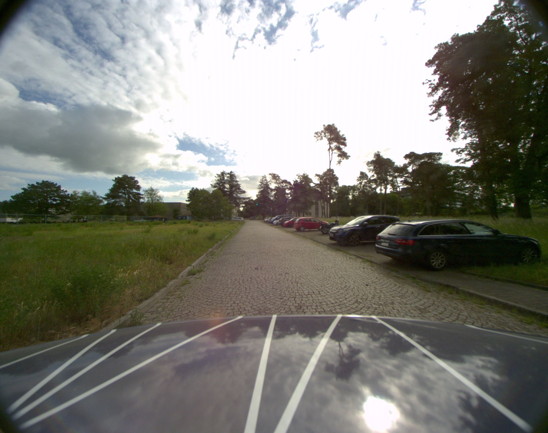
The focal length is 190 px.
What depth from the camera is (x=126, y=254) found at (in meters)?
6.48

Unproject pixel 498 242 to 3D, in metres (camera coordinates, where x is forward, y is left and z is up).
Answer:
(5.56, -6.45, -0.68)

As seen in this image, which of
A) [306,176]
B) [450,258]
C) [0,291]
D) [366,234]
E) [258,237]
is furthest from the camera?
[306,176]

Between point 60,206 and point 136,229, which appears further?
point 60,206

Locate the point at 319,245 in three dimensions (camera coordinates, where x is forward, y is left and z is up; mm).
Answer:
(11736, -2738, -1620)

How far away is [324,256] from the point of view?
26.5ft

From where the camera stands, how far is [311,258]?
25.3 feet

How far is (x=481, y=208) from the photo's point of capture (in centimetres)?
2016

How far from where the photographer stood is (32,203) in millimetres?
68475

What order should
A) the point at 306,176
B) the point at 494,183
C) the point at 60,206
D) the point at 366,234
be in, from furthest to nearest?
the point at 60,206 → the point at 306,176 → the point at 494,183 → the point at 366,234

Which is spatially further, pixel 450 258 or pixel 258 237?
pixel 258 237

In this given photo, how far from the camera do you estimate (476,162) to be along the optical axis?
776 inches

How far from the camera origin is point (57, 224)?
25358 mm

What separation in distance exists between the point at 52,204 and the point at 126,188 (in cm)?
2718

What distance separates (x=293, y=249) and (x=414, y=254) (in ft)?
16.9

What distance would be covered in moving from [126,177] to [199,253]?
86764mm

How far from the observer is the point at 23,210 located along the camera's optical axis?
6879cm

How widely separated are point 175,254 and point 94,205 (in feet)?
323

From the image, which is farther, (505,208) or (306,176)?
(505,208)

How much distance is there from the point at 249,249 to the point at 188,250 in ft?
10.1

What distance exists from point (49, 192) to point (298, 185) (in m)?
93.8

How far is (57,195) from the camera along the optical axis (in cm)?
7406

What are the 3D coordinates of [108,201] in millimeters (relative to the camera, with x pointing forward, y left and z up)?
(72090, 62195, 6513)
